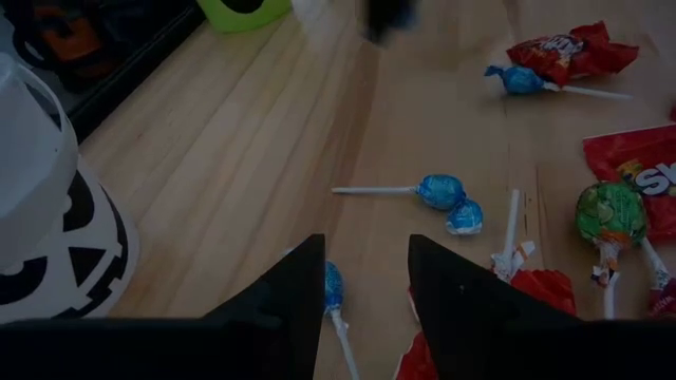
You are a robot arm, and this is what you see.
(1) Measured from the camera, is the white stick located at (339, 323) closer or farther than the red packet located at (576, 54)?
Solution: closer
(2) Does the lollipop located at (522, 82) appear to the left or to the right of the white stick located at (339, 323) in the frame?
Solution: right
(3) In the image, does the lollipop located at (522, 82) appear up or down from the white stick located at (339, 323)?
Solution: up
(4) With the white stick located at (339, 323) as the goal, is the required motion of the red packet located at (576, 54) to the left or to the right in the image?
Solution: left
